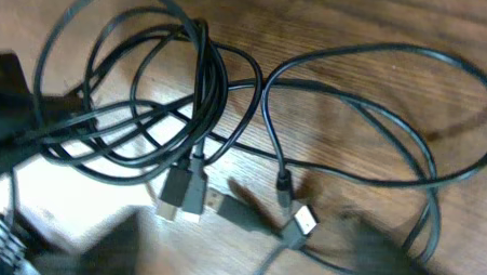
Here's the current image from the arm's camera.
Figure out whether the plug seen at [173, 193] lies left or right of the hand. Answer in a sentence.
For alignment with the plug seen at [173, 193], the direction of travel is left.
How far does the plug seen at [173, 193] lie from the point of view of this shot? Answer in a sentence.
The photo places the plug seen at [173, 193] at a depth of 164 mm.
